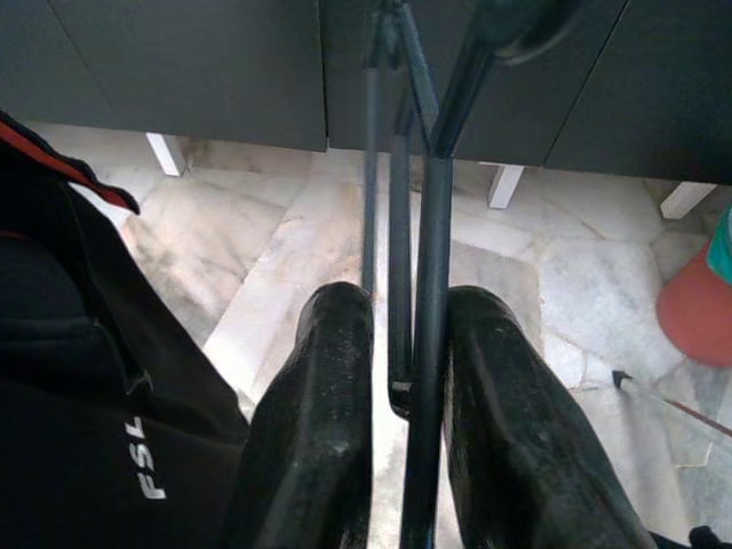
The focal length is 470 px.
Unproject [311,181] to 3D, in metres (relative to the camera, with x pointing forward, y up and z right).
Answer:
(1.013, 0.201, -0.129)

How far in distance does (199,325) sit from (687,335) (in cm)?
88.6

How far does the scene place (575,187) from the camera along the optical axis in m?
1.036

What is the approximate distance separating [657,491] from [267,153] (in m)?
0.979

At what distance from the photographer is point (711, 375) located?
0.850 meters

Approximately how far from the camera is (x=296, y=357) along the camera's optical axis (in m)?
0.071

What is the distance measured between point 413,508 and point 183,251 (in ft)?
3.045

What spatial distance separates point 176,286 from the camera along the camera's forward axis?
88.5cm

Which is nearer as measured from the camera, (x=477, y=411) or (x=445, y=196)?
(x=477, y=411)

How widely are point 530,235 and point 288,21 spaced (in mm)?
628

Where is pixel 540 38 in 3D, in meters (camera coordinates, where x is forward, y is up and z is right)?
(0.061, 0.031, 0.022)

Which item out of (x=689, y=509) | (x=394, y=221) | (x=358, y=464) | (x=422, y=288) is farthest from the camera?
(x=689, y=509)

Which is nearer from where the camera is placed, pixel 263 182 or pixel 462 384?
pixel 462 384

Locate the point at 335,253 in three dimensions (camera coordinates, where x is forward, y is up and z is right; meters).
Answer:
(0.935, 0.041, -0.071)

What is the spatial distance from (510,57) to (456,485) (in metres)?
0.064

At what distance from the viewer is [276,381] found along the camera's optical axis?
6.9 centimetres

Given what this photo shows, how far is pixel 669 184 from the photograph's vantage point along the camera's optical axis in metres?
1.050

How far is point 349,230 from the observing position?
37.80 inches

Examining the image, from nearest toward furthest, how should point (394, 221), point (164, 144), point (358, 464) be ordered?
point (358, 464), point (394, 221), point (164, 144)

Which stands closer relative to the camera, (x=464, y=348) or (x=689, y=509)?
(x=464, y=348)

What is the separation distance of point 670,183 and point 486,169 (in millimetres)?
421

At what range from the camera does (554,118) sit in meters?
0.708

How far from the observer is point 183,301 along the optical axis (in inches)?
34.29
